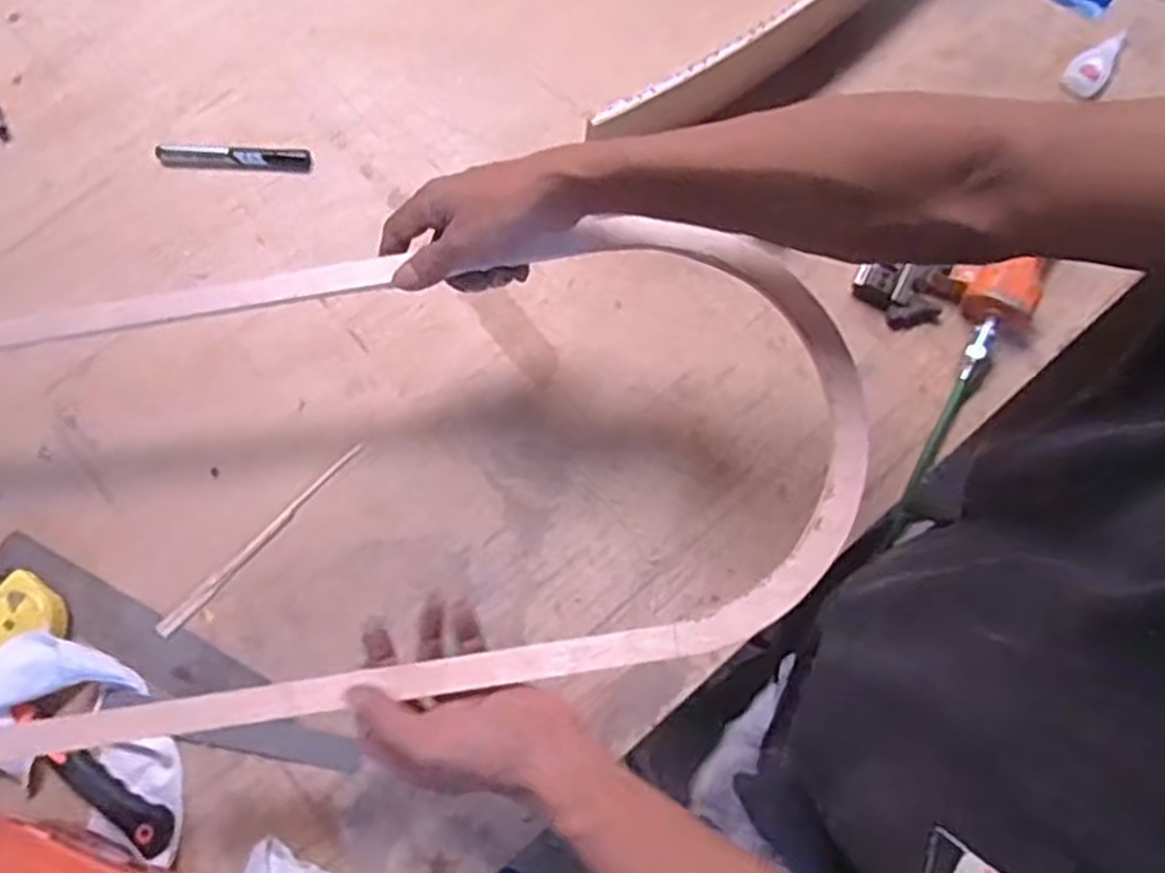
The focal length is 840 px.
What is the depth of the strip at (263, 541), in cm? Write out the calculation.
Edges: (159, 634), (364, 448)
Physical span ≈ 22.6 cm
Span in the image = √((364 - 159)² + (634 - 448)²) = 277 px
Depth = focal length × physical span / span in the image = 840 × 22.6 / 277 = 68.5 cm
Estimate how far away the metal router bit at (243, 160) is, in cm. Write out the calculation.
Edges: (154, 155), (313, 161)
Physical span ≈ 15.0 cm
Span in the image = √((313 - 154)² + (161 - 155)²) = 159 px
Depth = focal length × physical span / span in the image = 840 × 15.0 / 159 = 79.2 cm
